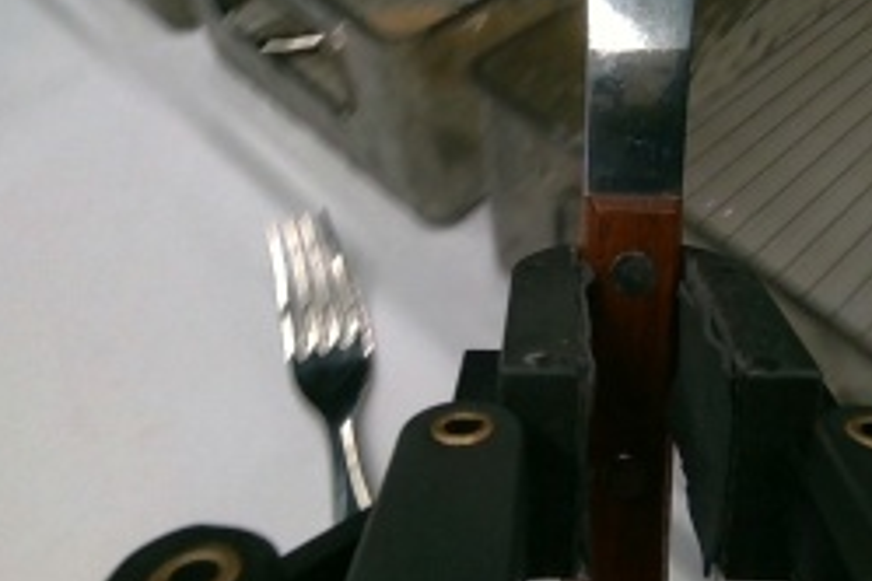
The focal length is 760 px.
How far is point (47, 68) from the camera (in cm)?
32.2
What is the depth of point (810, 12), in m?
0.312
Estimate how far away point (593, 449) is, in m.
0.089
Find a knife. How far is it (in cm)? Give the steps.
Position in the image: (628, 183)
Edges: (581, 250), (676, 253)
Span in the image = sqrt((676 - 581)^2 + (253 - 250)^2) = 95 px
Physical span ≈ 1.1 cm
Depth = focal length * physical span / span in the image = 760 * 1.1 / 95 = 8.8 cm
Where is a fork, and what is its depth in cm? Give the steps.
Position in the image: (320, 306)
Edges: (295, 374), (373, 351)
Span in the image = sqrt((373 - 295)^2 + (374 - 351)^2) = 81 px
Physical span ≈ 2.3 cm
Depth = focal length * physical span / span in the image = 760 * 2.3 / 81 = 21.6 cm
